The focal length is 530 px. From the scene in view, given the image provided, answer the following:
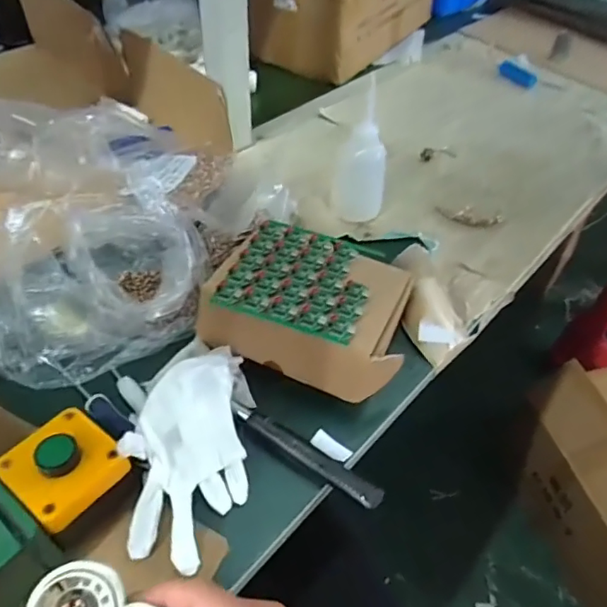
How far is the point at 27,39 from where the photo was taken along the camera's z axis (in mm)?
956

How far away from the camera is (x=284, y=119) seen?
32.90 inches

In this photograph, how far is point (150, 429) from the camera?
416 millimetres

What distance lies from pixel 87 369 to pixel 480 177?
0.53 metres

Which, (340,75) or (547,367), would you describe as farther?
(547,367)

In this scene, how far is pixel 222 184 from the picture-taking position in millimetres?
626

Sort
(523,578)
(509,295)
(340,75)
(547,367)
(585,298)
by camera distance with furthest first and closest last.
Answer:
(585,298) > (547,367) > (523,578) > (340,75) > (509,295)

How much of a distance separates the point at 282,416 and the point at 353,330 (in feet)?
0.46

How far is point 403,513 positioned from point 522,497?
0.27 m

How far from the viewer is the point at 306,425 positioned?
517mm

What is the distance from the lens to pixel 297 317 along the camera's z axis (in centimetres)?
45.1

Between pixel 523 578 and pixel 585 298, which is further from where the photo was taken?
pixel 585 298

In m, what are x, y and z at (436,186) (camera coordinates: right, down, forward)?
(0.170, -0.149, 0.681)

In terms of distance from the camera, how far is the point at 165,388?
425 millimetres

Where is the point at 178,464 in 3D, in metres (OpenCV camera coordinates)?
(-0.097, 0.125, 0.413)

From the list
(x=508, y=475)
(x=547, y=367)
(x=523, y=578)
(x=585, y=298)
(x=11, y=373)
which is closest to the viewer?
(x=11, y=373)

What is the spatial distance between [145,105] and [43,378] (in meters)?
0.49

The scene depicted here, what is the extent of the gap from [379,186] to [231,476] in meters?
0.38

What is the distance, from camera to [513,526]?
3.871 feet

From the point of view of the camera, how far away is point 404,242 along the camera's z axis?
0.64m

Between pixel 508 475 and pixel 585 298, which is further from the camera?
pixel 585 298

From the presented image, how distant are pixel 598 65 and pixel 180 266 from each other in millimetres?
1125

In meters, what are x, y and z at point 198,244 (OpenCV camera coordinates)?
(-0.103, -0.058, 0.529)
